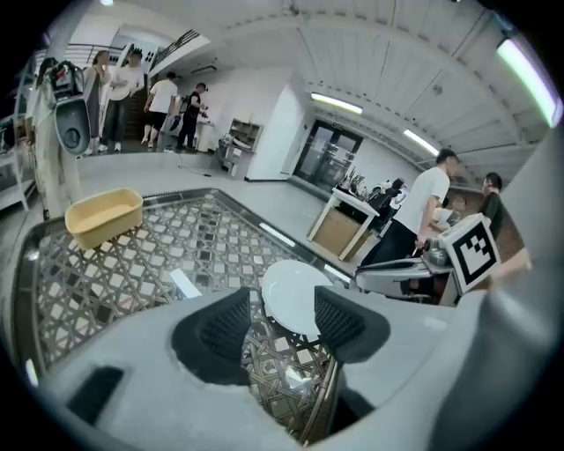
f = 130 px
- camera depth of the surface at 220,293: 7 centimeters
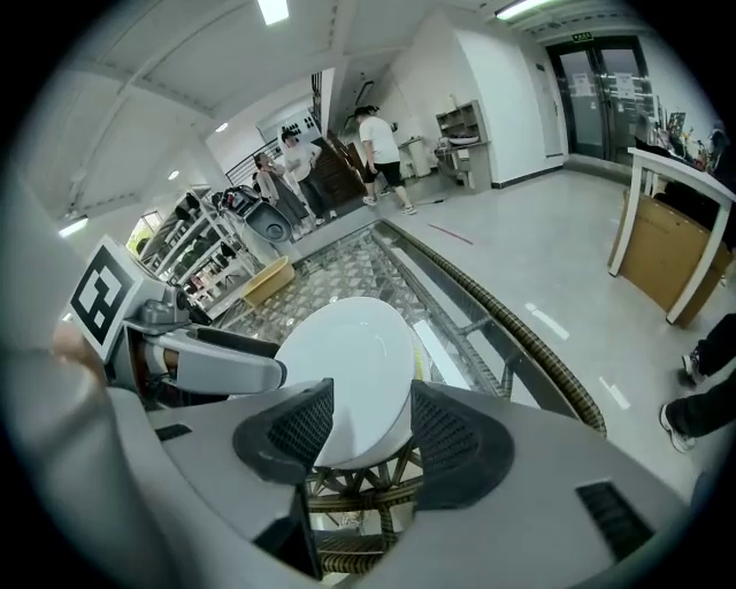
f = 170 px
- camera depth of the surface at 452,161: 233 centimeters
